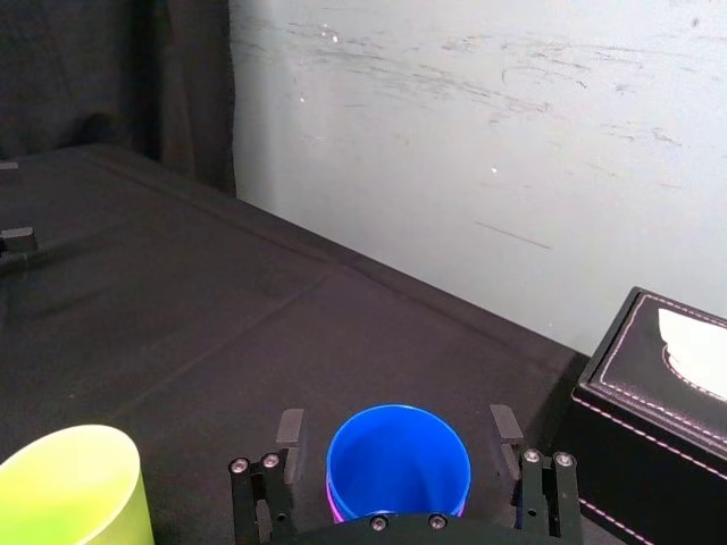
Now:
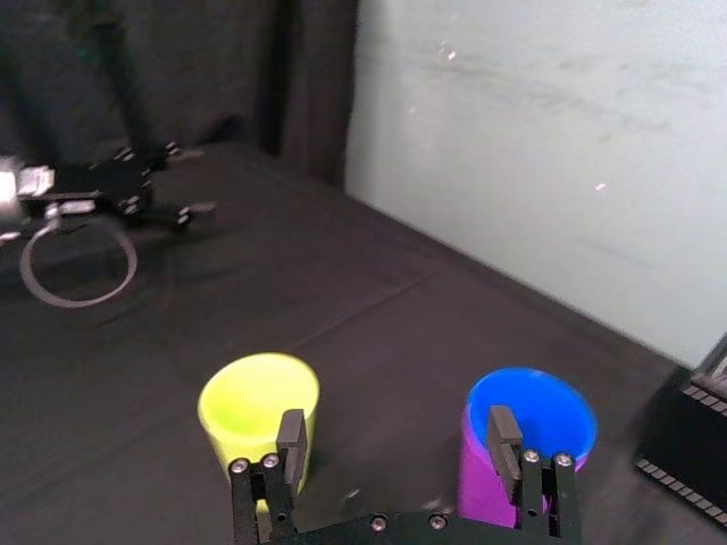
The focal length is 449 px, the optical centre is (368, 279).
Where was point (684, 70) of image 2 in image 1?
[559, 49]
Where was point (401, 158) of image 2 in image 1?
[296, 151]
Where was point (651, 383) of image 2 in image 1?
[549, 379]
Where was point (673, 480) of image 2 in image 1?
hidden
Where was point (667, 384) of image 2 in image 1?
[564, 377]
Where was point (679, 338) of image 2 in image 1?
[580, 316]
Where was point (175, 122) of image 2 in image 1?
[21, 124]
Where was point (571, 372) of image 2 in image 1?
[469, 378]
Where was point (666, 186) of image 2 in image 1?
[554, 167]
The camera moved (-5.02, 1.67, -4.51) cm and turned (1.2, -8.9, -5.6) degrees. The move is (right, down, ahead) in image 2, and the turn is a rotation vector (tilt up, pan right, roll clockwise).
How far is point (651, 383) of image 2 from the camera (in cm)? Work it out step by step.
In image 1: (549, 379)
Lens distortion: small
Without the rotation = (549, 379) rotated by (-1.2, 8.9, 5.6) degrees = (625, 419)
Shift in y = 419 - 383 = 36 px
Pixels from centre = 419 - 279 = 140 px
Depth = (focal length × move down - pixels from centre × move ahead) / shift = (449 × 1.67 - 140 × (-4.51)) / 36 = (749.83 - (-631.4)) / 36 = 1381.23 / 36 = 38.4 cm
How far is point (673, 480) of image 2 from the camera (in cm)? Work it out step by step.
In image 1: hidden, so can't triangulate
Estimated depth ≈ 29.3 cm
